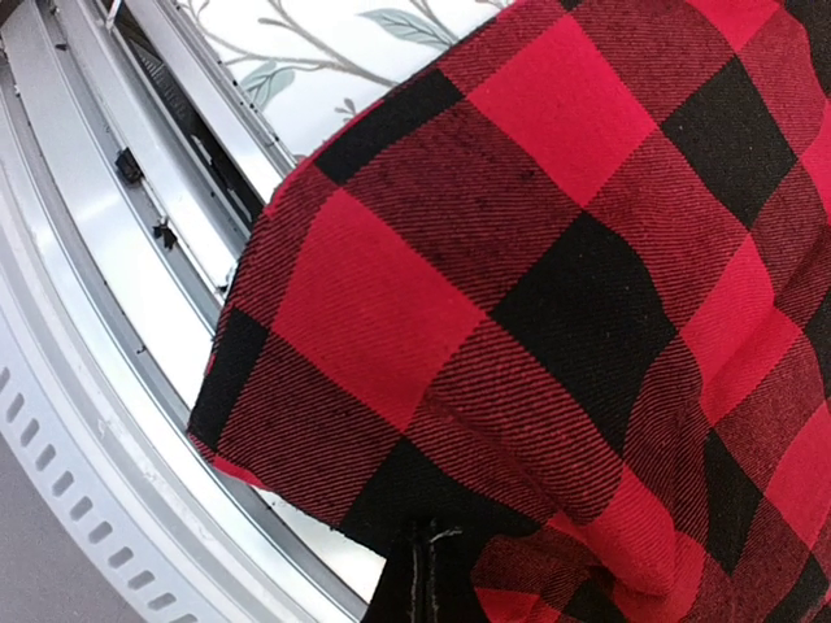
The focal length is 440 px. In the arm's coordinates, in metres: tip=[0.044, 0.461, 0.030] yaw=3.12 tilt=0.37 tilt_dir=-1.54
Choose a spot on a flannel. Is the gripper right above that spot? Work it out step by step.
Flannel: at (526, 317)
Spot straight below the gripper: (425, 497)
Offset right in the picture ≈ 0.020 m
Offset up in the picture ≈ 0.051 m
Picture right, in the arm's axes = (cos(yaw), sin(yaw)) = (cos(3.12), sin(3.12)) = (-1.000, 0.022)
Picture up, in the arm's axes = (-sin(yaw), cos(yaw)) = (-0.022, -1.000)
Move = offset right · picture right + offset up · picture up = 0.020 · (-1.000, 0.022) + 0.051 · (-0.022, -1.000) = (-0.021, -0.051) m
Goal = tip + move = (0.044, 0.461) + (-0.021, -0.051) = (0.023, 0.410) m
Length of the move = √((-0.021)² + (-0.051)²) = 0.055 m
Lined up (within 0.02 m)? 0.055 ≥ 0.02, so no
